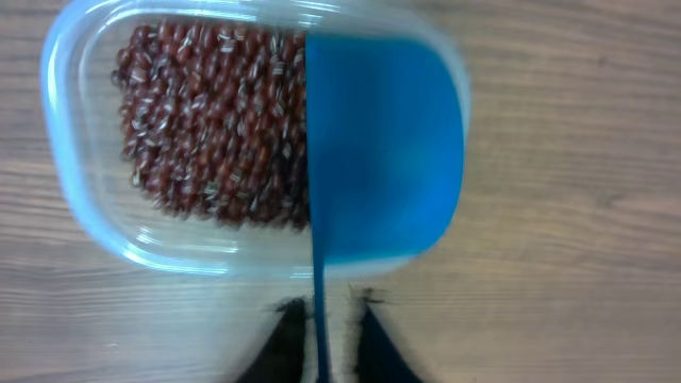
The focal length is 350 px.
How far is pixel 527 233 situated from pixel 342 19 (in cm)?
20.3

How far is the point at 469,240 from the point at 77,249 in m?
0.27

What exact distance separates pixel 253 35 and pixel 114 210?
148mm

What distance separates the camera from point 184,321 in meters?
0.26

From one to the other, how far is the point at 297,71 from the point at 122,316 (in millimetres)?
221

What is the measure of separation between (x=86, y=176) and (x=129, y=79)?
0.309ft

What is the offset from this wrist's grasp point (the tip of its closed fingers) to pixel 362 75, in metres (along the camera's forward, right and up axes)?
(0.015, 0.008, 0.071)

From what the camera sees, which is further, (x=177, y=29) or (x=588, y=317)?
(x=588, y=317)

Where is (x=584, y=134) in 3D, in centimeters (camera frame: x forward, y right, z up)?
(23.3, 16.9, 3.8)

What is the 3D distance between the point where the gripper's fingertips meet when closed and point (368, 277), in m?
0.17

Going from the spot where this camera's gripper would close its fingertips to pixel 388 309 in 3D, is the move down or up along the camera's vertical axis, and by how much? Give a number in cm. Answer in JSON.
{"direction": "down", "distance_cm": 6.0}

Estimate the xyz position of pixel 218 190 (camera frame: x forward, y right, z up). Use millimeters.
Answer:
(164, -57, 0)

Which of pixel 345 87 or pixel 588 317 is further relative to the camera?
pixel 588 317

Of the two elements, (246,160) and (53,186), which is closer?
(246,160)

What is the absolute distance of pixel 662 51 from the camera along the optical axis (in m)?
0.22

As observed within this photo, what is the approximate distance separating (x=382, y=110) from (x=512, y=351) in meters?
0.30

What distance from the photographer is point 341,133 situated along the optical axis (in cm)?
11.0

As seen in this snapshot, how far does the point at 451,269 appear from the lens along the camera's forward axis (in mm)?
266

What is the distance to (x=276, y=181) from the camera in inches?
6.39

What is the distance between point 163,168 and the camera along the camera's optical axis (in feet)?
0.52

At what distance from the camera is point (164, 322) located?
253 mm

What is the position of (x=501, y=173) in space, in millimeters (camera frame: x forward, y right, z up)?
(238, 113, 11)

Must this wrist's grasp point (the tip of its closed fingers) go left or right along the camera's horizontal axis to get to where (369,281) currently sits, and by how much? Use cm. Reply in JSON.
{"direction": "right", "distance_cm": 2.4}

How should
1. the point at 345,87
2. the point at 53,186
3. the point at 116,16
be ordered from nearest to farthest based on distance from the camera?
the point at 345,87, the point at 116,16, the point at 53,186

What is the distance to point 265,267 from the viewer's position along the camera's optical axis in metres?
0.24

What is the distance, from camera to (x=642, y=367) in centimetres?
34.2

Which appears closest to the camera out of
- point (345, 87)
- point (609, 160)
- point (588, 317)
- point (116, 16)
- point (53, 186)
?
point (345, 87)
